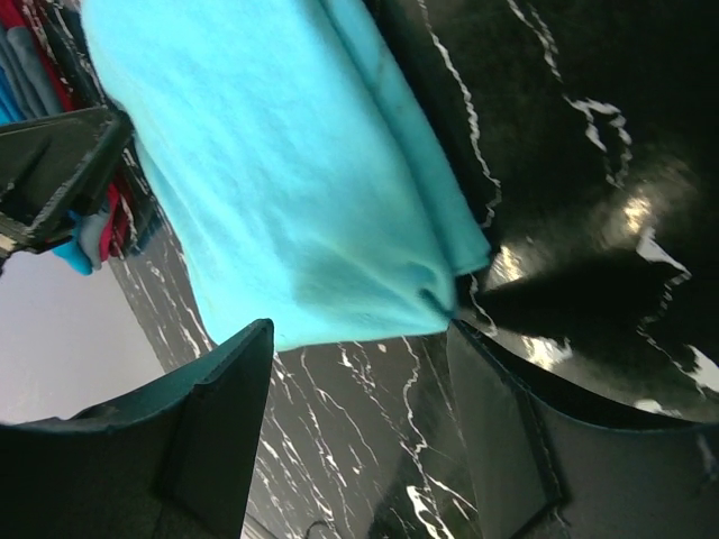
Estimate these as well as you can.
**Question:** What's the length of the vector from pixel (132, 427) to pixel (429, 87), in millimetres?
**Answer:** Straight line: 114 millimetres.

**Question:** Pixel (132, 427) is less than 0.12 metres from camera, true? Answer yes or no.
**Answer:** Yes.

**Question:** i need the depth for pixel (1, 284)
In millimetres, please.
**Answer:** Looks like 592 millimetres.

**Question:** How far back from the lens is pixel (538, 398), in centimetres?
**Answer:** I'd say 8.3 centimetres.

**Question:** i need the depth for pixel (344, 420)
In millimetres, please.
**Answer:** About 266 millimetres from the camera.

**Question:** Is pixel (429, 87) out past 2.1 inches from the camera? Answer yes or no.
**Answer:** Yes.

